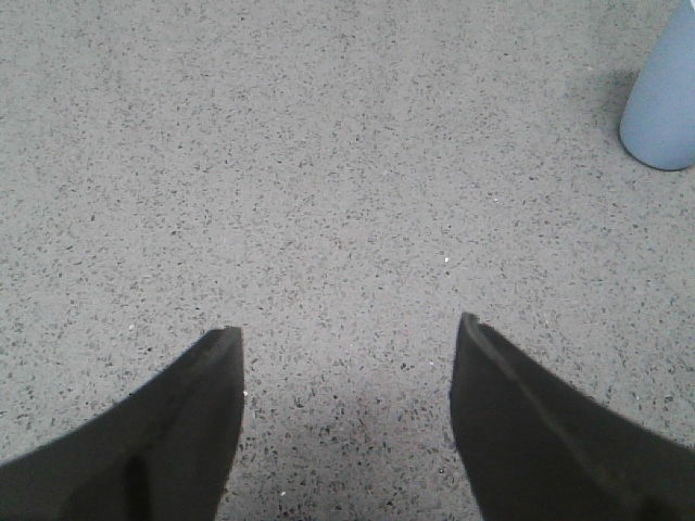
Input: distance from camera to the point at (x=643, y=139)?
Output: 34.4 cm
Input: Find which of the point at (x=494, y=107) and the point at (x=264, y=448) lies farther from the camera.
Output: the point at (x=494, y=107)
Input: is the point at (x=374, y=430) more distant from the lens than the point at (x=340, y=226)
Output: no
